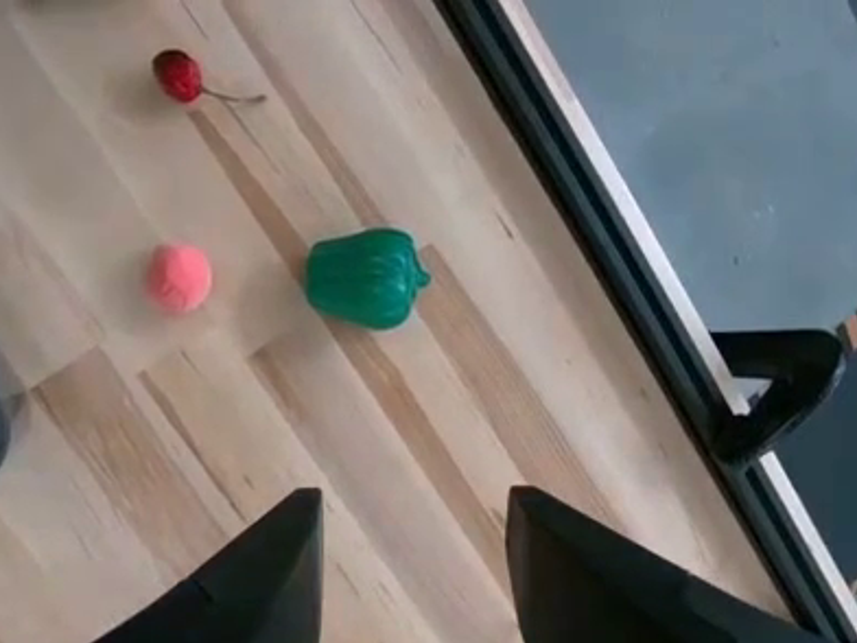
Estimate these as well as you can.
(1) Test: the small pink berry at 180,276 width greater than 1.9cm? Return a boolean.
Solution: true
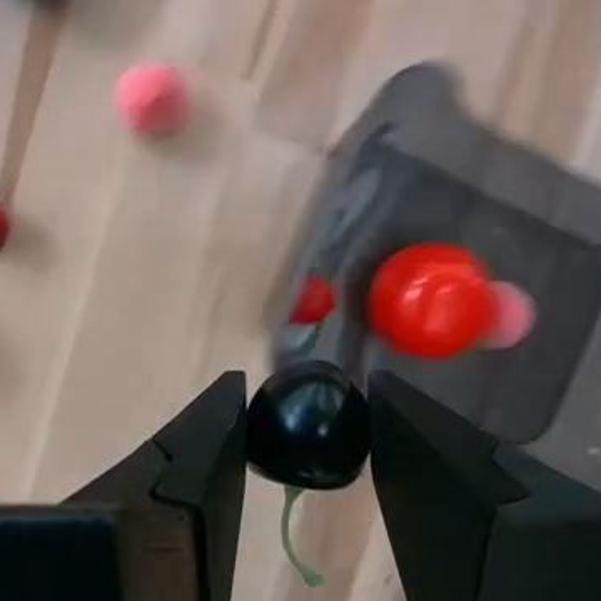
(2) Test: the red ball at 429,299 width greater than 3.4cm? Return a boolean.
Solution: true
